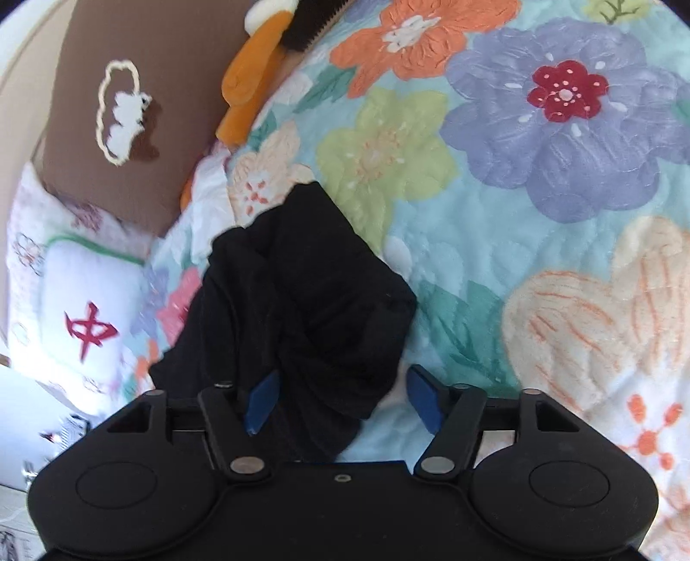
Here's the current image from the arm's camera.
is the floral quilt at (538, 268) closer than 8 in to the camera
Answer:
yes
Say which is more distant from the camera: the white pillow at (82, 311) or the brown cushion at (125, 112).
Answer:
the white pillow
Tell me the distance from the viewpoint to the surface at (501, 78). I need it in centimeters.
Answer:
14.2 cm
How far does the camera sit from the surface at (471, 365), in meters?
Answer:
0.129 m
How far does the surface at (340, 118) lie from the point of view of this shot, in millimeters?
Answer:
237 mm
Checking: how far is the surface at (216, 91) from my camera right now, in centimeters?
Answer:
34.4 cm
